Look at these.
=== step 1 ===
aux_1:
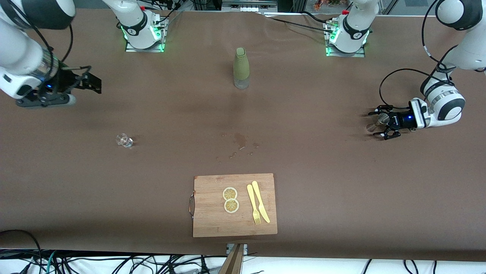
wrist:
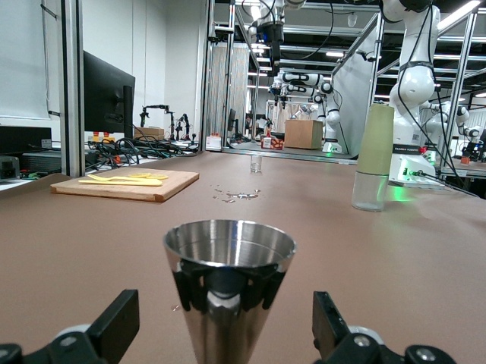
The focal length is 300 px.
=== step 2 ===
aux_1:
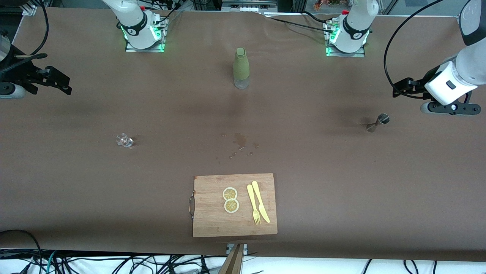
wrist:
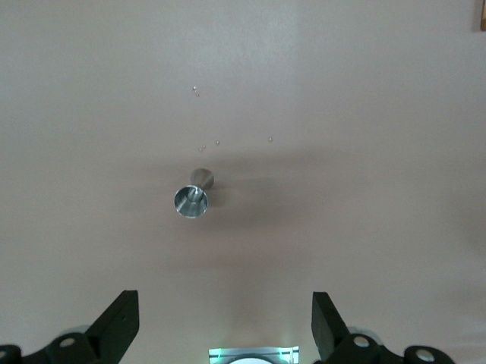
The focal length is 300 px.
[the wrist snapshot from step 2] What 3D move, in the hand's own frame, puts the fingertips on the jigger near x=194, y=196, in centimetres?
left 6.3, up 2.4 and forward 25.6
